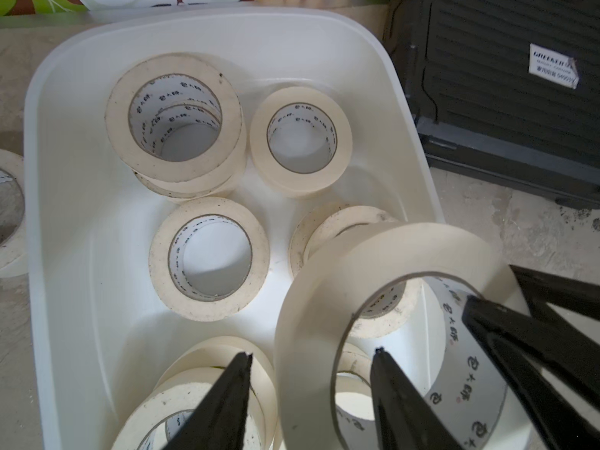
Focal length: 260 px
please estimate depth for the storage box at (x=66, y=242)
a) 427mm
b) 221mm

b)

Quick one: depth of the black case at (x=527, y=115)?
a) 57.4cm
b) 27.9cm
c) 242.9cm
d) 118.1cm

b)

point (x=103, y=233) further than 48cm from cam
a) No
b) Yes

a)

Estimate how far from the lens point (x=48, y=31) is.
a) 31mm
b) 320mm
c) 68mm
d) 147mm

b)

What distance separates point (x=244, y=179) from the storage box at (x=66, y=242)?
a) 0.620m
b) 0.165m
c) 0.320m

b)

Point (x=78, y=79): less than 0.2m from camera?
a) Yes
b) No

b)

